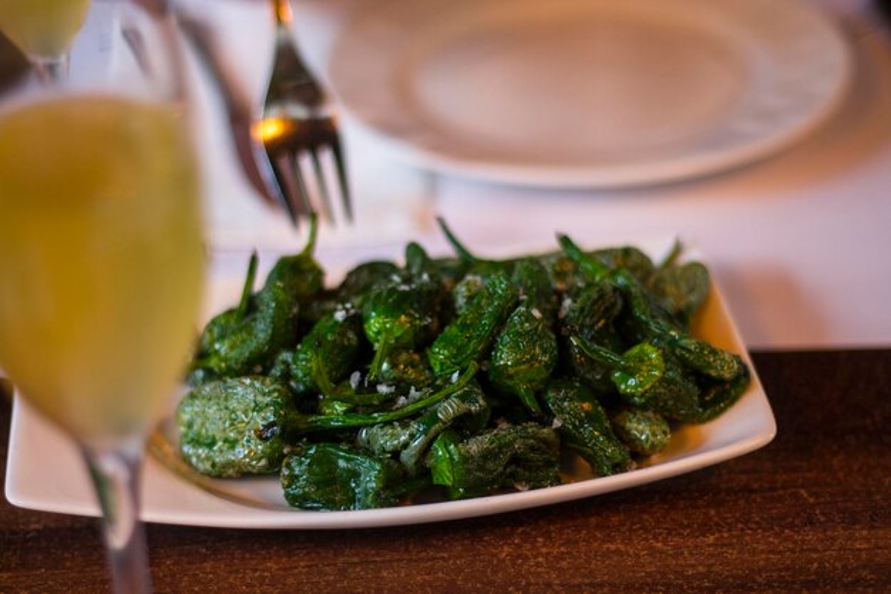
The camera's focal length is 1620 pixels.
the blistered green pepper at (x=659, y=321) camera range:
49 centimeters
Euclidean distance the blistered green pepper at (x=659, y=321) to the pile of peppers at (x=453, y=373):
7 centimeters
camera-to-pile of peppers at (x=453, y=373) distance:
47 centimeters
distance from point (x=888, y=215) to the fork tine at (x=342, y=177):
20 centimeters
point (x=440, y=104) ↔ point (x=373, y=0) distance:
9 centimeters
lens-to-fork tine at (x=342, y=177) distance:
60 centimeters
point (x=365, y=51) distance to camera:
68 centimeters
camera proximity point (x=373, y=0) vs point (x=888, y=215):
point (x=888, y=215)
